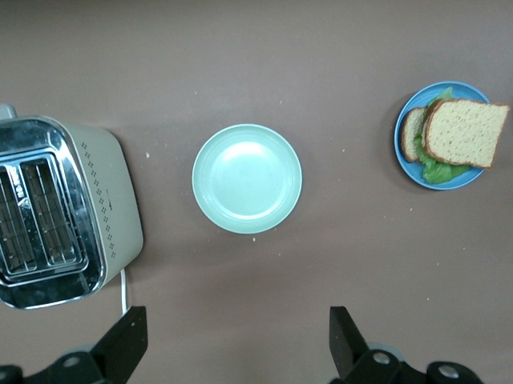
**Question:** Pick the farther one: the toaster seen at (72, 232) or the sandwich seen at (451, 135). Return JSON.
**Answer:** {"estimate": "sandwich"}

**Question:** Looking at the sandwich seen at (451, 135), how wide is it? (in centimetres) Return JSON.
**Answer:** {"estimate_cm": 17.0}

